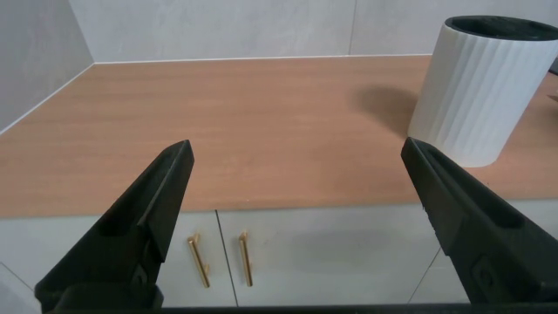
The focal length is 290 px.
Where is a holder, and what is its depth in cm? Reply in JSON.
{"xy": [483, 87], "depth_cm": 38.0}
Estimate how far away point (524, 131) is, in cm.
54.4
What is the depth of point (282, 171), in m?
0.443
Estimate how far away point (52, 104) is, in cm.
63.9
